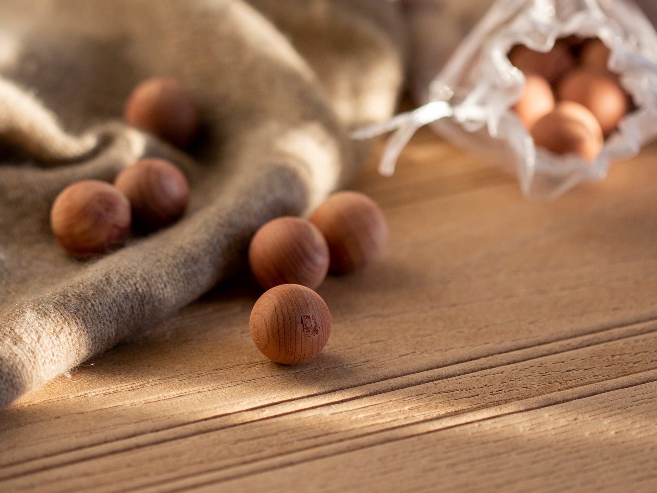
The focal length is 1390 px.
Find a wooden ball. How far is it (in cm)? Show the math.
Pixel: (290, 323)
Endpoints: (250, 330), (330, 317)
Span in pixels = √((330 - 250)² + (330 - 317)²) = 81 px
Physical span ≈ 2.2 cm
Depth = focal length × physical span / span in pixels = 1390 × 2.2 / 81 = 37.8 cm
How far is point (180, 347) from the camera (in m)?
0.39
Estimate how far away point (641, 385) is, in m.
0.37
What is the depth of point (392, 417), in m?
0.36
